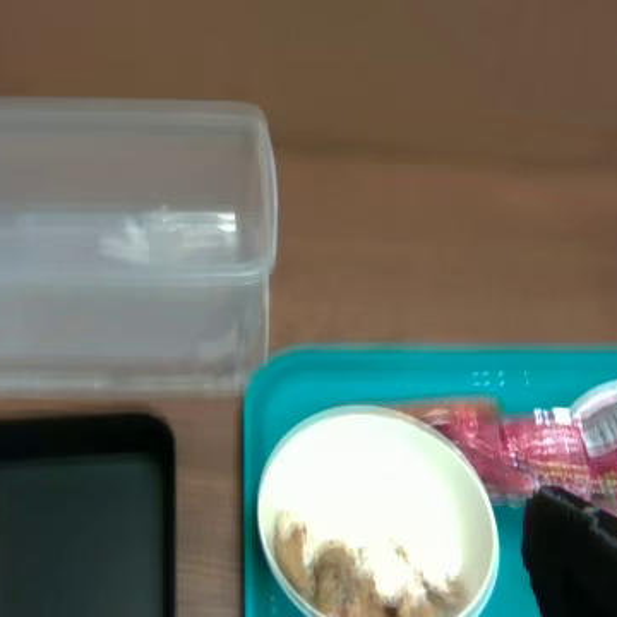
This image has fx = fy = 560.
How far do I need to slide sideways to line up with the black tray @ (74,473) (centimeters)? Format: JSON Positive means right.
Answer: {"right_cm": -11.2}
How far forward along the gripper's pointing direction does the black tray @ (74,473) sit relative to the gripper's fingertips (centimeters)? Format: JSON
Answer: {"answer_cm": 18.7}
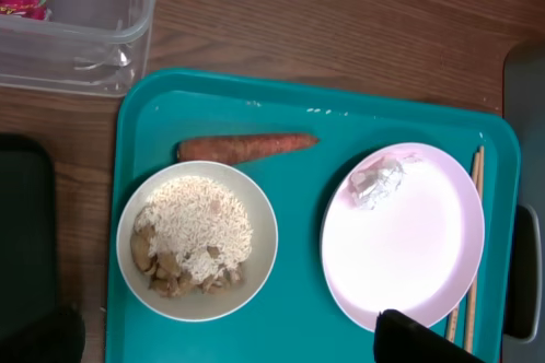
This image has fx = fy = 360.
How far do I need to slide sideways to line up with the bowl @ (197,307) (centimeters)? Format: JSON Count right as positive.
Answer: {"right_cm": -2.5}
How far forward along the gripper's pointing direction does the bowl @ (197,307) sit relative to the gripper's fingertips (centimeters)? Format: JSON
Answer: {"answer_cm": 13.7}
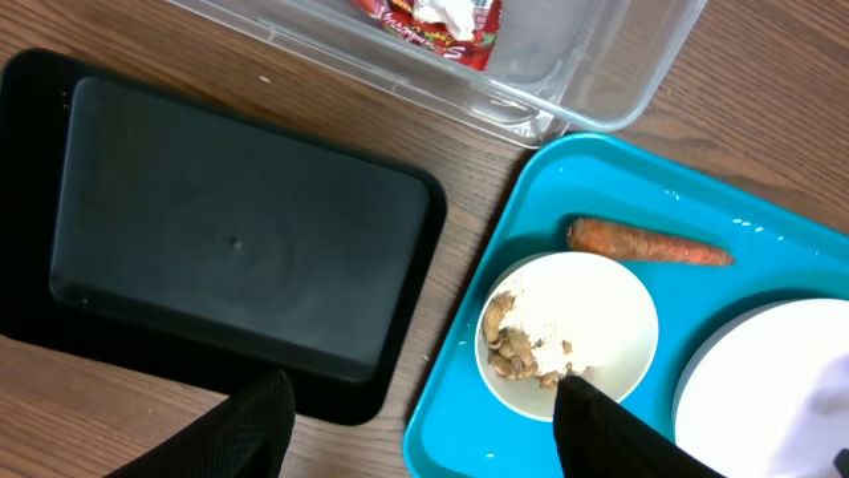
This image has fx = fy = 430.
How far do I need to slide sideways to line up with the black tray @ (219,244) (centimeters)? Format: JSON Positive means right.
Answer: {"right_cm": -14.8}
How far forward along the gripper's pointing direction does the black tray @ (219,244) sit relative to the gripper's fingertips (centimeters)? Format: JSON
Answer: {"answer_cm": 20.6}
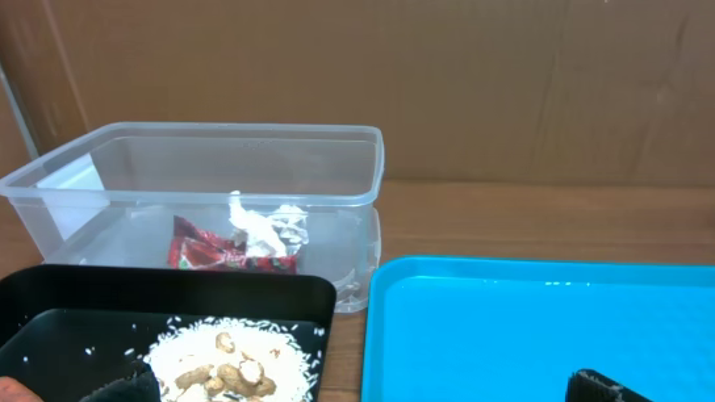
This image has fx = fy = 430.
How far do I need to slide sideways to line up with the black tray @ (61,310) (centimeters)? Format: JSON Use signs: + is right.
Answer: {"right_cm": -25.9}
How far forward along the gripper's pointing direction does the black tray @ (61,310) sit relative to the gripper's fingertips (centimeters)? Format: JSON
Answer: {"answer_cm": 22.4}
